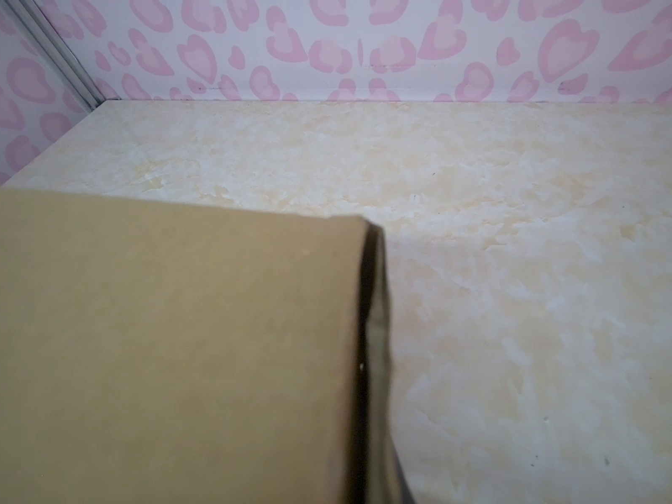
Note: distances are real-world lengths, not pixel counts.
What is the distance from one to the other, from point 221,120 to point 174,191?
167mm

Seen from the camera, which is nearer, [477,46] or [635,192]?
[635,192]

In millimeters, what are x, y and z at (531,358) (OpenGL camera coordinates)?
(164, -83, -224)

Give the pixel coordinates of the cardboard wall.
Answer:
(150, 349)

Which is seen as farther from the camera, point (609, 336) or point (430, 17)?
point (430, 17)

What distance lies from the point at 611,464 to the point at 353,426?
0.754 feet

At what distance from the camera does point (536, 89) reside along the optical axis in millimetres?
437

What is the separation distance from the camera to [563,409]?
0.660 feet

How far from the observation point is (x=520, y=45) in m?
0.401

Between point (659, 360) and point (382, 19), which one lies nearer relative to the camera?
point (659, 360)

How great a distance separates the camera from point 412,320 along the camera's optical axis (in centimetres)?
25.8

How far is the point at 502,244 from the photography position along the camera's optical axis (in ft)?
0.946

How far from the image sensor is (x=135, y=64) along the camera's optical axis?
1.914 feet

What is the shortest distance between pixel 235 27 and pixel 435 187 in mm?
425

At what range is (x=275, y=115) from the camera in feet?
1.636

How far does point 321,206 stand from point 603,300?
30.2cm

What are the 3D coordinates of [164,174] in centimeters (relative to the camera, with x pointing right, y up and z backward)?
(-25.5, 10.9, -44.4)

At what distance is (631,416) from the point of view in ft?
0.630
